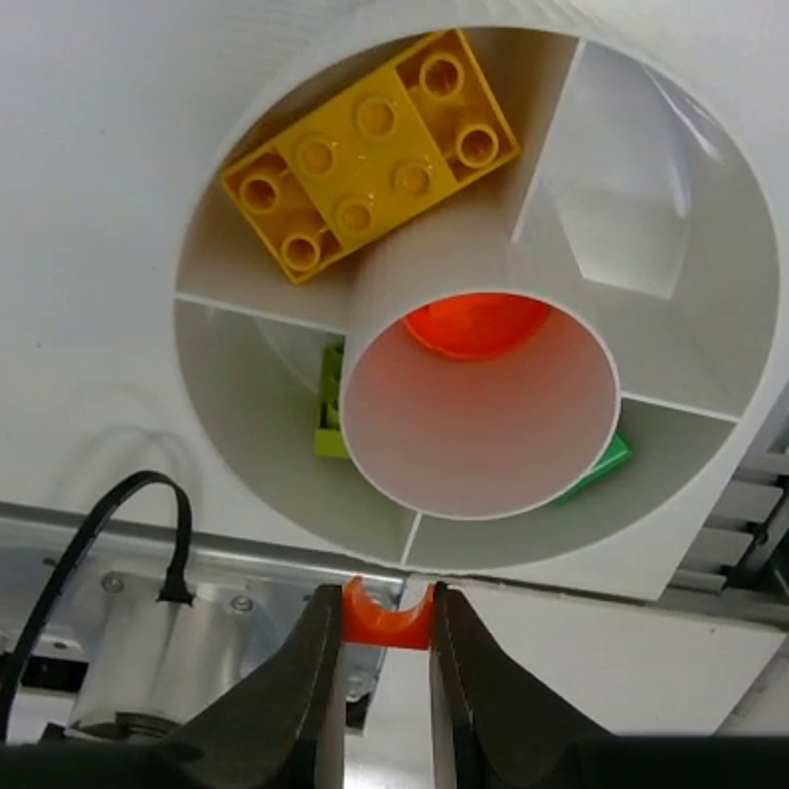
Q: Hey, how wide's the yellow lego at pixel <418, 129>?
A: 3.0 cm
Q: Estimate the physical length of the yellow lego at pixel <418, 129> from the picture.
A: 6.2 cm
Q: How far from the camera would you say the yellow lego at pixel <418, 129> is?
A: 17.2 cm
